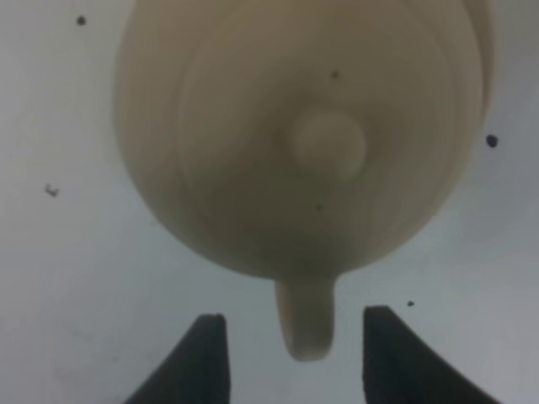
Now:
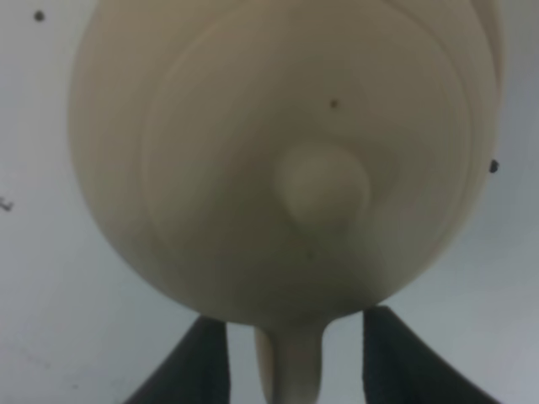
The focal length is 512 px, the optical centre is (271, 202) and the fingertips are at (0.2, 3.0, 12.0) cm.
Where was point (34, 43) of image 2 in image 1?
[77, 45]
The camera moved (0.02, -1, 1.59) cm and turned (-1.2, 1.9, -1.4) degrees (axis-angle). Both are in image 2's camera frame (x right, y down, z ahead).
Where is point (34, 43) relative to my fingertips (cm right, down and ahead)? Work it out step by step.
Same point in image 1: (77, 45)
Lens distortion: small
With the camera's turn undone = (77, 45) rotated by (1.2, -1.9, 1.4) degrees = (60, 26)
Parallax in x = 60 - 34 = 26 px
Pixels from centre = 60 - 271 = -211 px
Depth = (focal length * move right - pixels from centre * move ahead) / parallax = (512 * 0.02 - (-211) * 1.59) / 26 = (10.24 - (-335.49)) / 26 = 345.73 / 26 = 13.3 cm
Right of the camera = (x - centre x) * depth / focal length = (34 - 271) * 13.3 / 512 = -6.2 cm
Down from the camera = (y - centre y) * depth / focal length = (43 - 202) * 13.3 / 512 = -4.1 cm
From the fingertips = (right, down, depth) - fingertips = (-6.2, -4.1, 13.3) - (0.2, 3.0, 12.0) = (-6.4, -7.1, 1.3) cm
Is that point where the fingertips would close? no
